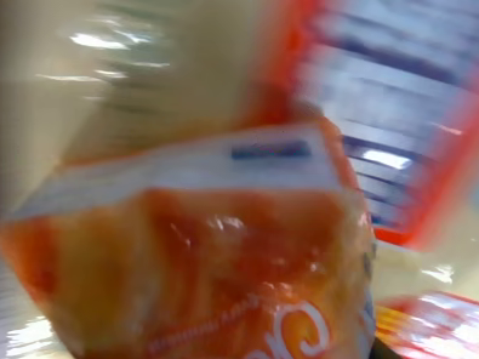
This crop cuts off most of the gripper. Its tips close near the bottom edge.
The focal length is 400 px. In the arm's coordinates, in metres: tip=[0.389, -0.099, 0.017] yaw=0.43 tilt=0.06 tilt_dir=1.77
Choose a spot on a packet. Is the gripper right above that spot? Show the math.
Packet: pixel (187, 249)
Going straight down, the gripper lands at: (244, 296)
Offset right in the picture ≈ -0.010 m
Offset up in the picture ≈ 0.036 m
Picture right, in the arm's axes = (cos(yaw), sin(yaw)) = (cos(0.43), sin(0.43)) = (0.909, 0.417)
Picture up, in the arm's axes = (-sin(yaw), cos(yaw)) = (-0.417, 0.909)
Move = offset right × picture right + offset up × picture up = -0.010 × (0.909, 0.417) + 0.036 × (-0.417, 0.909) = (-0.024, 0.029) m
New position = tip + move = (0.389, -0.099) + (-0.024, 0.029) = (0.365, -0.070) m
Length of the move = √((-0.024)² + 0.029²) = 0.038 m
Lined up (within 0.02 m)? 0.038 ≥ 0.02, so no
